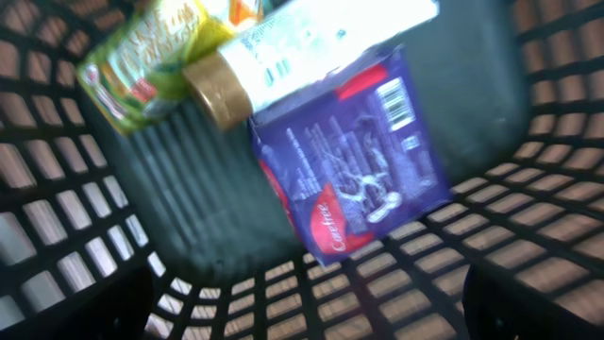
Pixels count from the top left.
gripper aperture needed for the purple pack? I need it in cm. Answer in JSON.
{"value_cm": 11.4}
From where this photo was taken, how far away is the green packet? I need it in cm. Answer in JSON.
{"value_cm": 19.5}
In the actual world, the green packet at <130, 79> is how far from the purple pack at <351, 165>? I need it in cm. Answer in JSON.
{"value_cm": 15.5}
